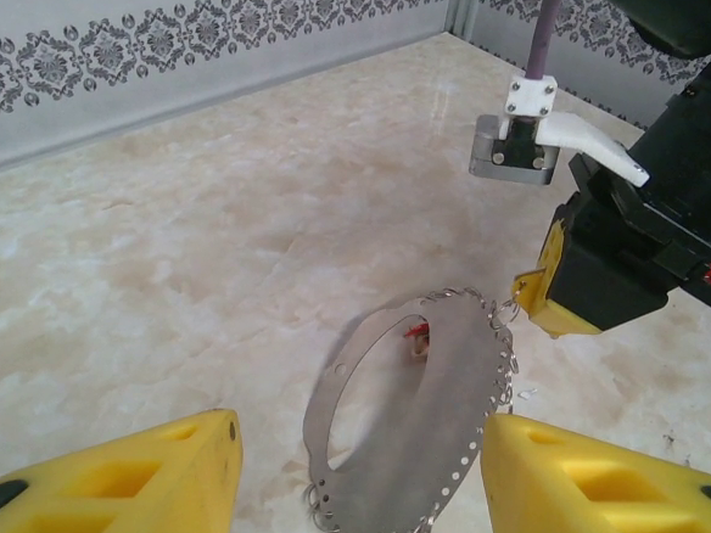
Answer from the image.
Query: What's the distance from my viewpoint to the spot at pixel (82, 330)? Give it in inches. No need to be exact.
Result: About 14in from the camera.
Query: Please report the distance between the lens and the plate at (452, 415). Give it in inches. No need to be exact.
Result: 11in or so.
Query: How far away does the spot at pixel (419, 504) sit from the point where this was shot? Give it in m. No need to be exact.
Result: I'd estimate 0.27m.
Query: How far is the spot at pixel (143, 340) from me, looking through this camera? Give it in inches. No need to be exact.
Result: Its depth is about 14in.
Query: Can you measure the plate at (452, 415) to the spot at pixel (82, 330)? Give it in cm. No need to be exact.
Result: 28cm or so.
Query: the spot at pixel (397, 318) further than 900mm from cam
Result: No
